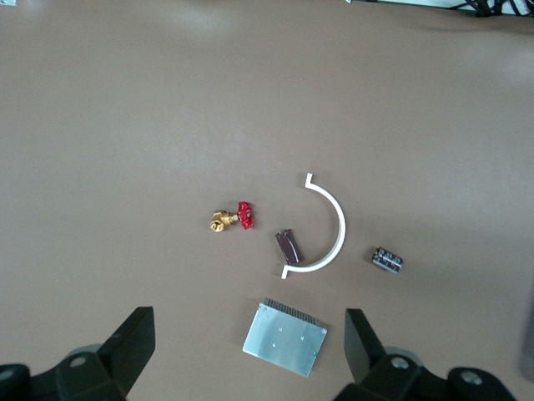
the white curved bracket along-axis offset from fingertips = 0.42 metres
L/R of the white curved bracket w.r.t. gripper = right
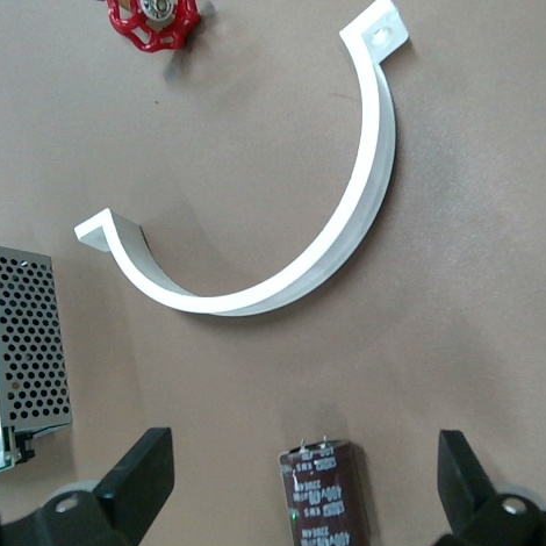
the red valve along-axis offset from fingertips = 0.10 metres
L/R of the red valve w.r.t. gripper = left
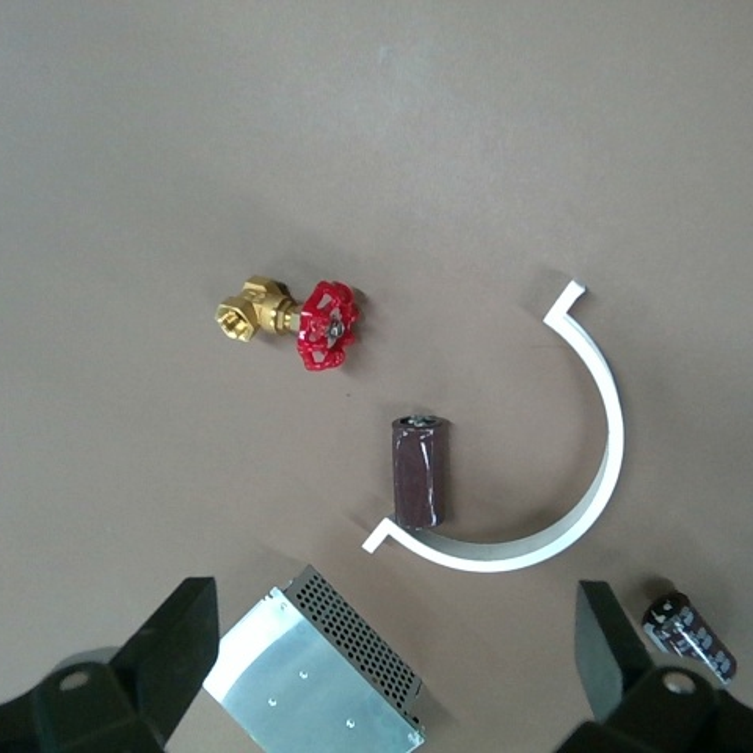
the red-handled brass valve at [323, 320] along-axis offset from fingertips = 0.17 metres
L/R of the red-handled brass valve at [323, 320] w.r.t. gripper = left
